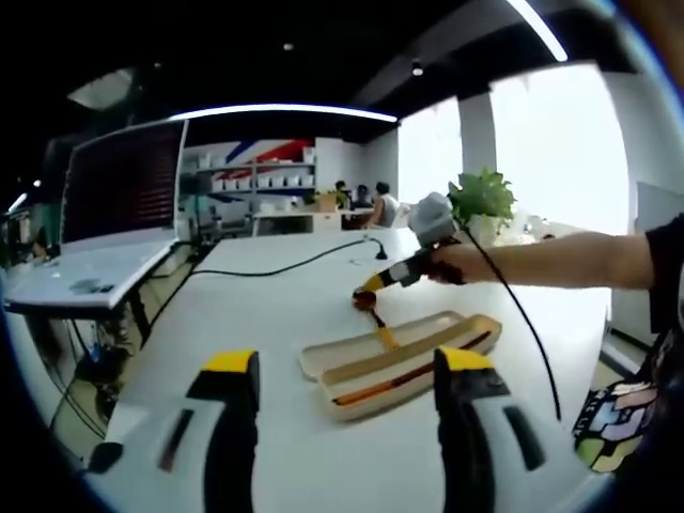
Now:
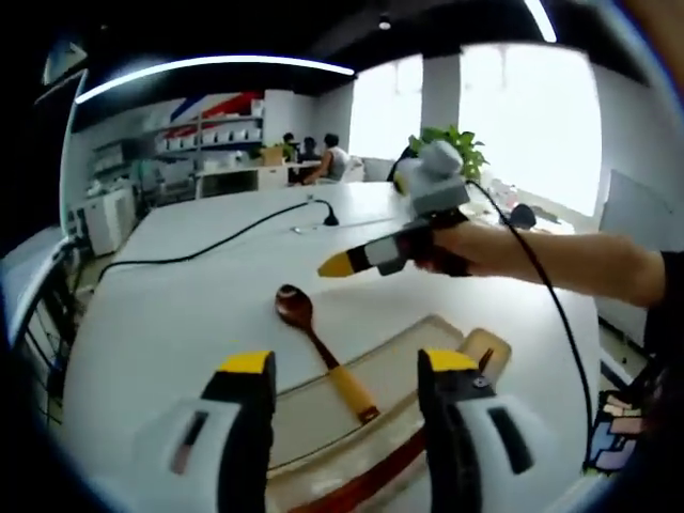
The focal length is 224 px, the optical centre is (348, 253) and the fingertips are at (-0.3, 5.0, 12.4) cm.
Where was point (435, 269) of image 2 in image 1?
[442, 280]
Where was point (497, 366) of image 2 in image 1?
[490, 343]
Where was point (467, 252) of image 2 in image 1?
[460, 265]
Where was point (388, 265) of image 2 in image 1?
[406, 279]
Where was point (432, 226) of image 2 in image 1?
[431, 250]
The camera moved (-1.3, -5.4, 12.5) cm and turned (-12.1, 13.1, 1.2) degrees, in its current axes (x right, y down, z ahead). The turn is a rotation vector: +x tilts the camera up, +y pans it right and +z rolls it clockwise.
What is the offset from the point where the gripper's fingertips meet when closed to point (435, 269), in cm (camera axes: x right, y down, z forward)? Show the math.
In image 1: (442, 280)
Lens distortion: too large to triangulate
Depth by eye ≈ 22.5 cm
Right of the camera ≈ 9.3 cm
Down from the camera ≈ 1.7 cm
From the fingertips = (right, down, depth) - fingertips = (9.3, 1.7, 22.5) - (-0.3, 5.0, 12.4) = (9.6, -3.3, 10.1) cm
Would closing now pinch that exact spot? no
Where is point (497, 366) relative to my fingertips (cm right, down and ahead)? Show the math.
In image 1: (490, 343)
Lens distortion: too large to triangulate
Depth by eye ≈ 15.8 cm
Right of the camera ≈ 14.3 cm
Down from the camera ≈ 10.7 cm
From the fingertips = (right, down, depth) - fingertips = (14.3, 10.7, 15.8) - (-0.3, 5.0, 12.4) = (14.6, 5.7, 3.4) cm
Would closing now pinch that exact spot? no
